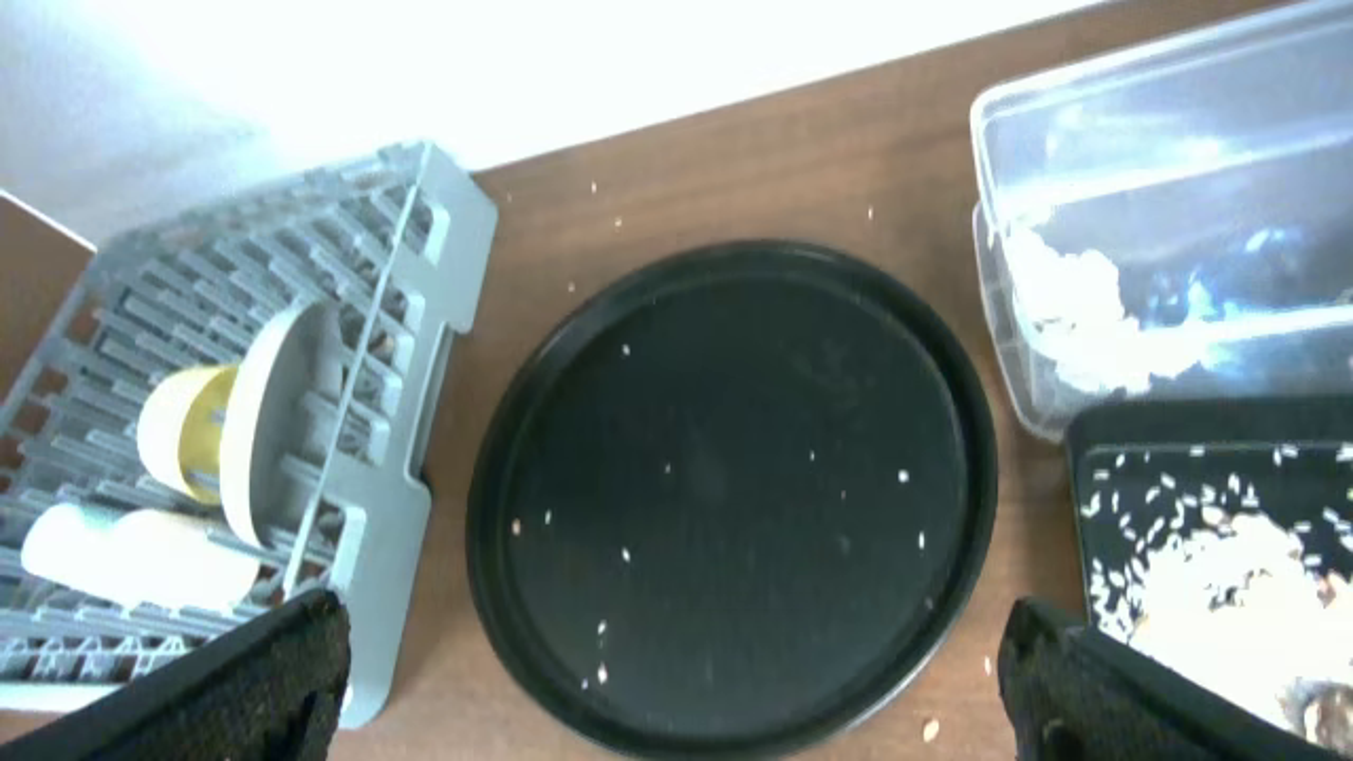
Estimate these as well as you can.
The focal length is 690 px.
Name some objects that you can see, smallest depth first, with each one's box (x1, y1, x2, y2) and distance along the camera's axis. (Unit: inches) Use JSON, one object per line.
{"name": "black rectangular tray", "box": [1065, 397, 1353, 638], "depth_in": 14.7}
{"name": "clear plastic container", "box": [972, 0, 1353, 440], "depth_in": 17.2}
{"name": "round black tray", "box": [467, 241, 996, 757], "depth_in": 17.9}
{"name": "white plate", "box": [220, 302, 342, 547], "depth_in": 18.4}
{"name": "white cup", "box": [21, 503, 260, 611], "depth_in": 19.6}
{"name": "gray dish rack", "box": [0, 144, 497, 727], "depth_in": 22.6}

